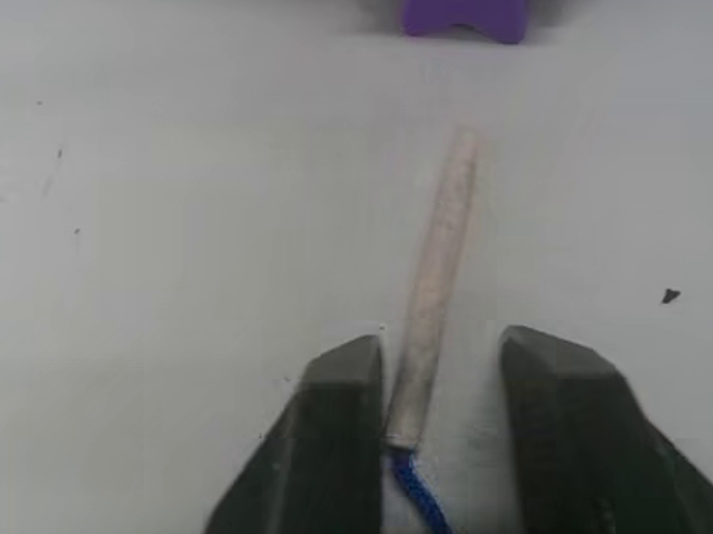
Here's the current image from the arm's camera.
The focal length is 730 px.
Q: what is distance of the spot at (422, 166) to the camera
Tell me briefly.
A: Somewhere near 116 millimeters.
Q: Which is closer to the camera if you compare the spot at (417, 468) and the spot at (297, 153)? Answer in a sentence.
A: That would be the spot at (417, 468).
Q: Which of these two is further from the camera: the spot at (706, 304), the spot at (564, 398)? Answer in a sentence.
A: The spot at (706, 304) is further away.
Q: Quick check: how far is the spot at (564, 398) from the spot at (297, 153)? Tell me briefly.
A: Best guess: 63 millimeters.
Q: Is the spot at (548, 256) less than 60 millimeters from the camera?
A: nope
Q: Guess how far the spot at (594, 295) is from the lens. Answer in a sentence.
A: It's about 103 millimeters away.
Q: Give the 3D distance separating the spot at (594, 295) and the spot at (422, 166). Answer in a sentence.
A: It comes to 33 millimeters.
